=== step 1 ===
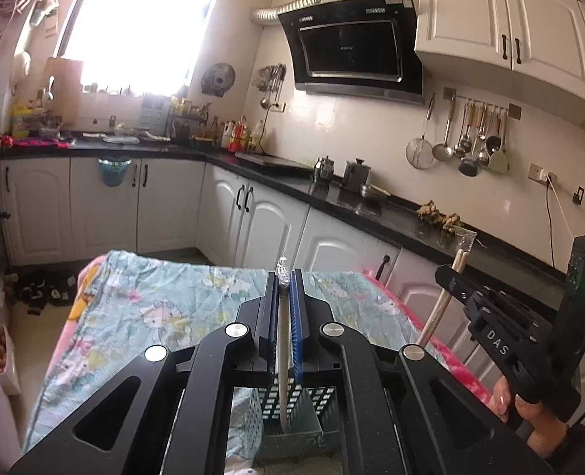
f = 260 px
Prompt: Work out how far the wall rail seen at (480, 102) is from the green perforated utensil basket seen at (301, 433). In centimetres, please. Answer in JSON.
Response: {"result_cm": 141.8}

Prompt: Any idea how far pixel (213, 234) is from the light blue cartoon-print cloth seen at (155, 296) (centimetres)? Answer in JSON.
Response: {"result_cm": 106.0}

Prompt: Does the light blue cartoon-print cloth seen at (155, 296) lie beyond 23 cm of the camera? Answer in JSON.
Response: {"result": true}

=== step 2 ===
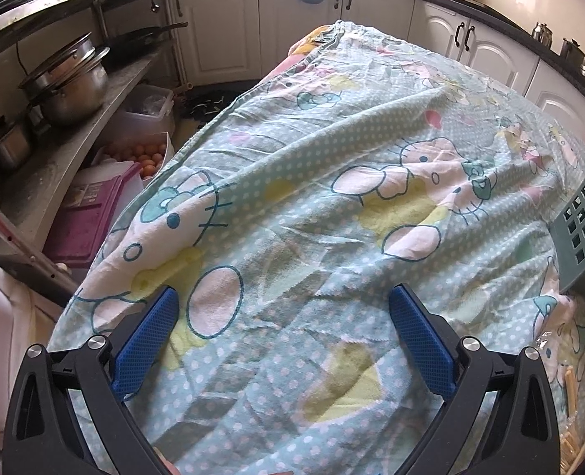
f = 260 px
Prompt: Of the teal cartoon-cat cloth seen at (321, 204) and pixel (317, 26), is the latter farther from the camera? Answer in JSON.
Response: {"result": true}

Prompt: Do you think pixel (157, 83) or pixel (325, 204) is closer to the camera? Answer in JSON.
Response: {"result": "pixel (325, 204)"}

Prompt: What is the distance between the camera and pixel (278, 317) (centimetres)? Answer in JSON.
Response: {"result_cm": 10.3}

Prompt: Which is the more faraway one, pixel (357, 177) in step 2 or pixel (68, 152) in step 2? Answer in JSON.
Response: {"result": "pixel (68, 152) in step 2"}

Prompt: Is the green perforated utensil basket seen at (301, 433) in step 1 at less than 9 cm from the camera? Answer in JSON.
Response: {"result": false}

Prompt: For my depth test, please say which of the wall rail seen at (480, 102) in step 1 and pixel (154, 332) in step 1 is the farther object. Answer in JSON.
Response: {"result": "wall rail seen at (480, 102) in step 1"}

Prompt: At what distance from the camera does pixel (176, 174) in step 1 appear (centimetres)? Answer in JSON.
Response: {"result_cm": 134.2}

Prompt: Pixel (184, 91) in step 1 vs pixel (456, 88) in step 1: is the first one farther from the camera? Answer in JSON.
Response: {"result": true}

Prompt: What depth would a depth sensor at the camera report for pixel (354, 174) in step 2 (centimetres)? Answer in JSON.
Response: {"result_cm": 14.5}

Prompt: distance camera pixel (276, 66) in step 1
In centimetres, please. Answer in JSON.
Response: {"result_cm": 172.3}

